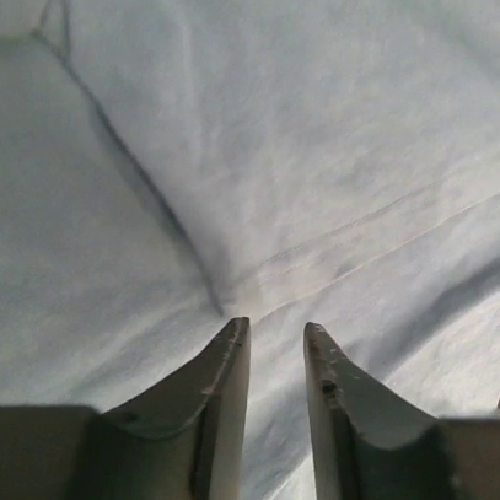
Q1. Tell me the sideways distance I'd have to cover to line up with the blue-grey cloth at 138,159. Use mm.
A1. left by 40

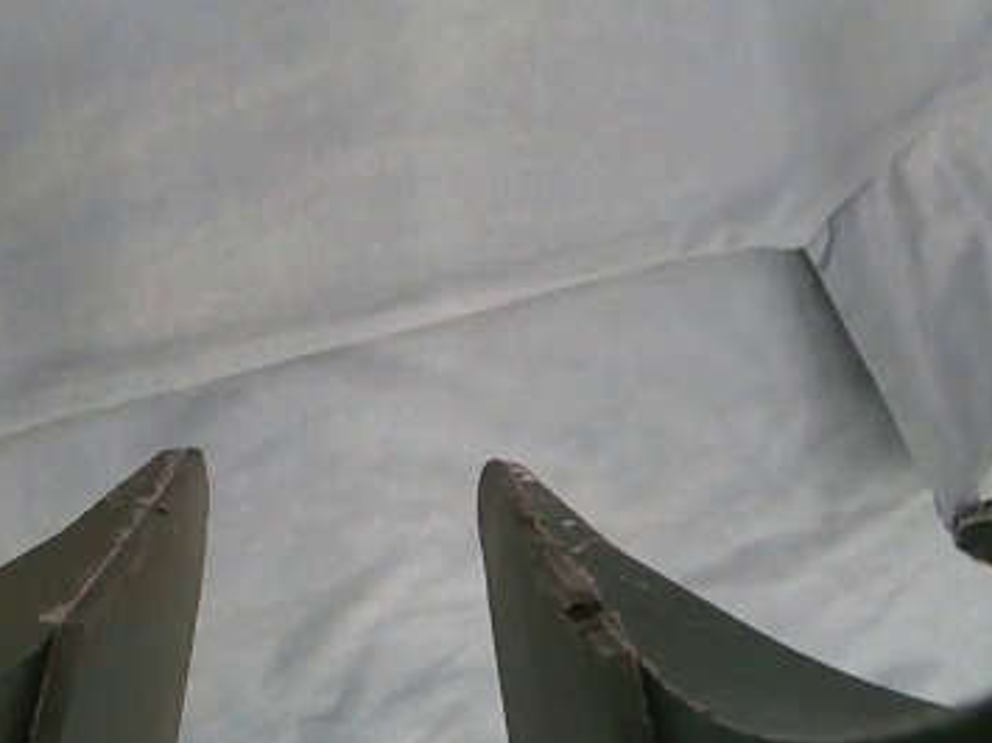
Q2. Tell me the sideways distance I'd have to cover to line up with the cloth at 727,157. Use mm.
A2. right by 110

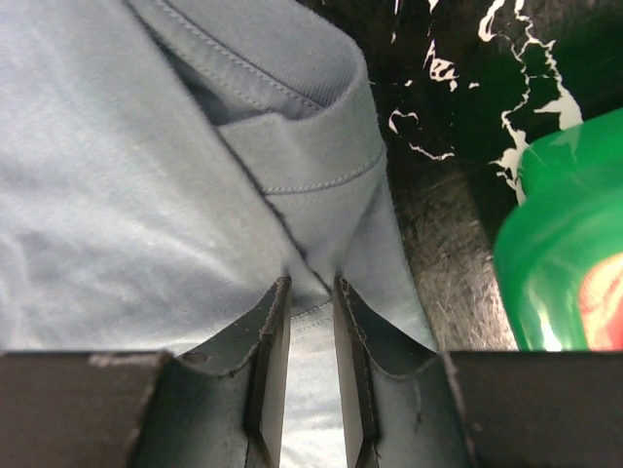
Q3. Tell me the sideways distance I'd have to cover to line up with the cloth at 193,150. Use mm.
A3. left by 39

